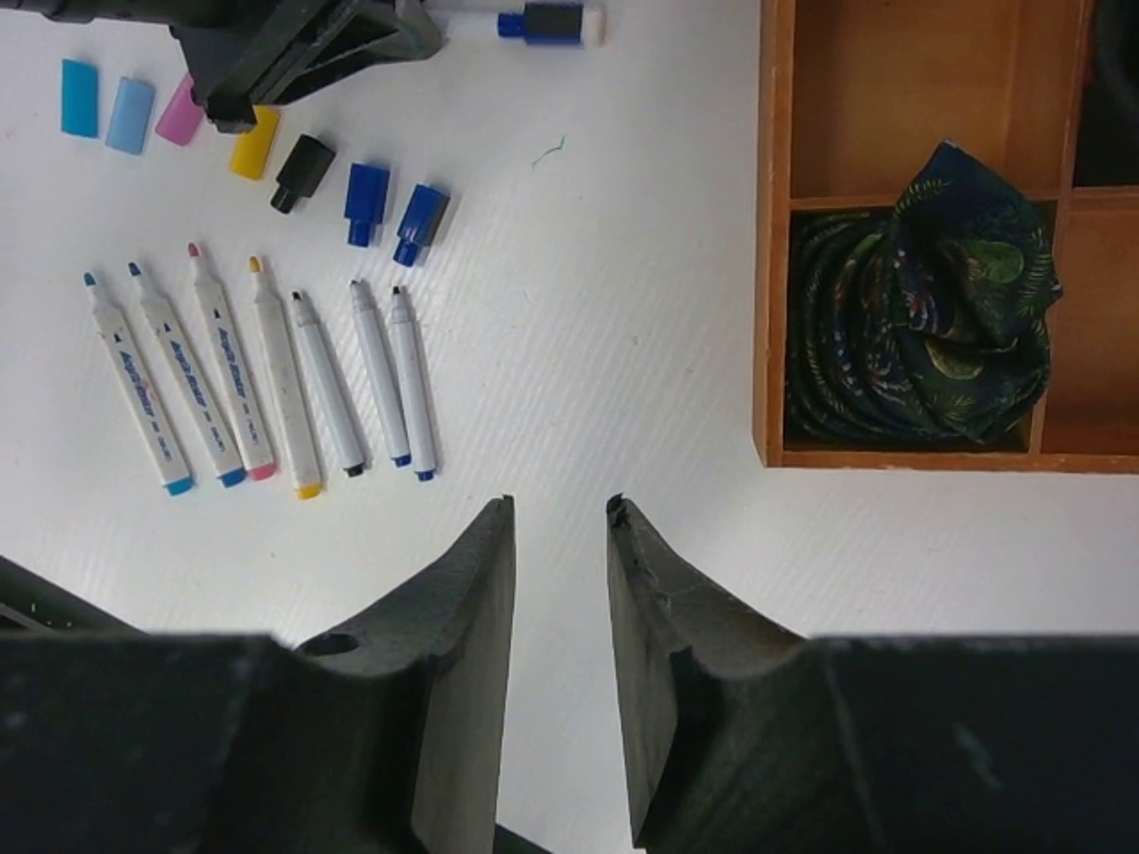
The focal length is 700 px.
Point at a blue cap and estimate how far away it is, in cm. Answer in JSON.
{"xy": [365, 203], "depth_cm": 28.7}
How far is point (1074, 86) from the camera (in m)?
0.204
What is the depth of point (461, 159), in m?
0.287
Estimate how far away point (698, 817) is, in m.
0.062
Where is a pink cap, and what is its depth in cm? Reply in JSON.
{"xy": [180, 120], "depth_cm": 29.6}
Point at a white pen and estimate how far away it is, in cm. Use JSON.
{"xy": [155, 306], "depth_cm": 31.7}
